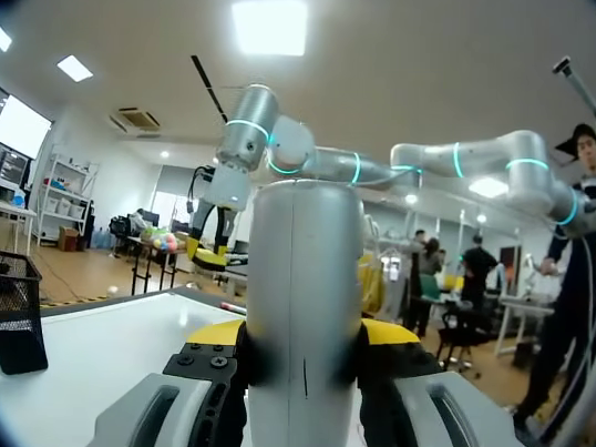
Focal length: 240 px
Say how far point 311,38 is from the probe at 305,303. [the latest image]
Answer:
In the real scene, point 311,38 and the probe at 305,303 are separated by 2.18 metres, point to point.
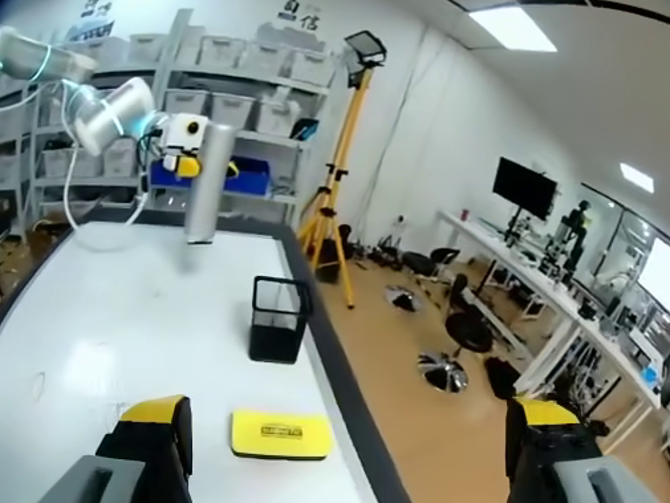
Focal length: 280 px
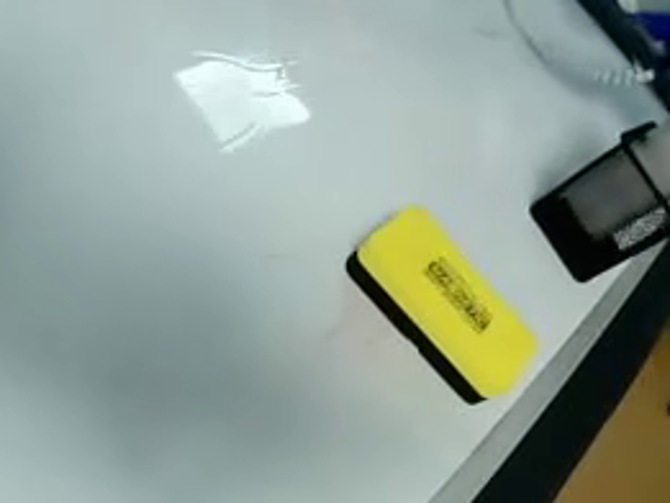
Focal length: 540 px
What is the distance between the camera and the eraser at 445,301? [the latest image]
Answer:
The z-distance from the camera to the eraser at 445,301 is 0.28 metres.
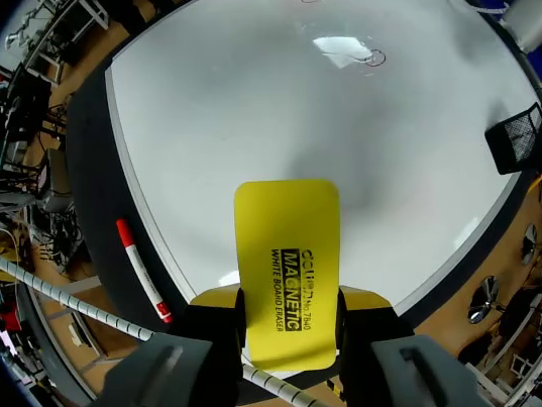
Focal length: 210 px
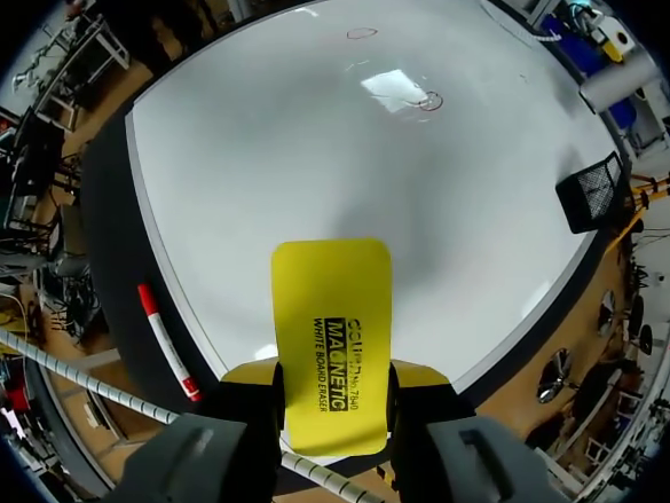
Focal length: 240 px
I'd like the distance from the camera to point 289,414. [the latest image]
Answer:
The depth of point 289,414 is 0.08 metres.
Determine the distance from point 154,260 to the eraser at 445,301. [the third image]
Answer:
The straight-line distance between point 154,260 and the eraser at 445,301 is 0.15 metres.
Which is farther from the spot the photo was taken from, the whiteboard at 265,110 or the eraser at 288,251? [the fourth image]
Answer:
Measured from the camera, the farther of the whiteboard at 265,110 and the eraser at 288,251 is the whiteboard.
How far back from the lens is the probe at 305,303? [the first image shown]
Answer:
The estimated depth of the probe at 305,303 from the camera is 0.08 metres.
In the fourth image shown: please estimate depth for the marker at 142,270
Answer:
The range from the camera to the marker at 142,270 is 0.22 metres.
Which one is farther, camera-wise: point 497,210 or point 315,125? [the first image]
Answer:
Of point 497,210 and point 315,125, the more distant from the viewpoint is point 497,210.
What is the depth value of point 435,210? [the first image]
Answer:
The photo places point 435,210 at a depth of 4.32 metres.
